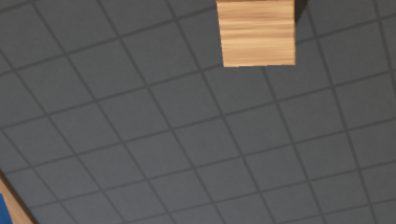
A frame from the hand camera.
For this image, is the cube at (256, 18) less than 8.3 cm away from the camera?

No

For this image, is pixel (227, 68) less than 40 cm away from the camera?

Yes

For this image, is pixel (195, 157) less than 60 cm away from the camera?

Yes

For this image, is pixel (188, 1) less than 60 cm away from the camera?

Yes

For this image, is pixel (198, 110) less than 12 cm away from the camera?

No

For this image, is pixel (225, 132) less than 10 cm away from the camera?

No

